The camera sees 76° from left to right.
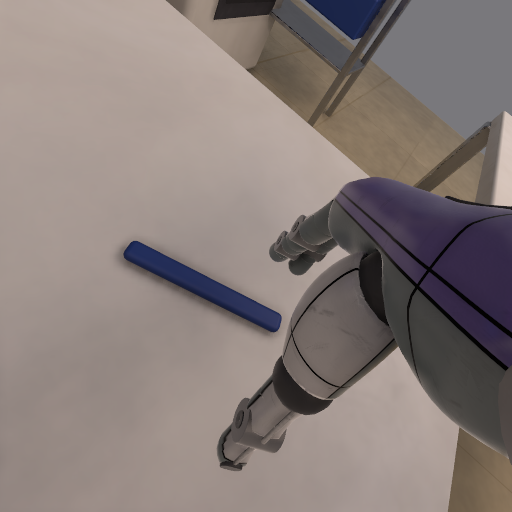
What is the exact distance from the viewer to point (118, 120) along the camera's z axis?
33.0 cm

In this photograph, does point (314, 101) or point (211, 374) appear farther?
point (314, 101)

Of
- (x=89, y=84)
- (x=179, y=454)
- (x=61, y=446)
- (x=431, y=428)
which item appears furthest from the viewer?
(x=89, y=84)

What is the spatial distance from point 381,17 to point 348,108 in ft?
3.027

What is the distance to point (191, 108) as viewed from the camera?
1.284 feet

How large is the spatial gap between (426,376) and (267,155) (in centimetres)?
37.1

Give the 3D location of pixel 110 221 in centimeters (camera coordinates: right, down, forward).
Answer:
(-12.0, -2.8, 26.7)

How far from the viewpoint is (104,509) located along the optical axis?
6.88 inches

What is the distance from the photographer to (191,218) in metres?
0.303

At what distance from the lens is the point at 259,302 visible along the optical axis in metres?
0.286

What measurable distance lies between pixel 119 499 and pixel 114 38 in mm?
471

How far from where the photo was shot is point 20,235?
23.1 cm

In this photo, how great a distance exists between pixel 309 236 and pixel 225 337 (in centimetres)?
12.7

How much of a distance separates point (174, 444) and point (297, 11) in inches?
92.41

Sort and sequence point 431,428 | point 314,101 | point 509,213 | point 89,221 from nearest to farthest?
point 509,213 < point 89,221 < point 431,428 < point 314,101

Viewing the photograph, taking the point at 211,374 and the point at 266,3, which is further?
the point at 266,3

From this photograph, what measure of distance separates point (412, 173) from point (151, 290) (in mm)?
2442

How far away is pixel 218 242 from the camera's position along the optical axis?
30.2 cm

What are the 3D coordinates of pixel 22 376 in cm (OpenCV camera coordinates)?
(-13.7, 7.1, 19.0)

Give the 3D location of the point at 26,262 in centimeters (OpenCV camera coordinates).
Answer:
(-15.8, 0.4, 22.3)

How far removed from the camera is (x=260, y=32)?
1843 mm

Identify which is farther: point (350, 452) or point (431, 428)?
point (431, 428)

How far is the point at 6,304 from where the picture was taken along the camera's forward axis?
20.5 cm
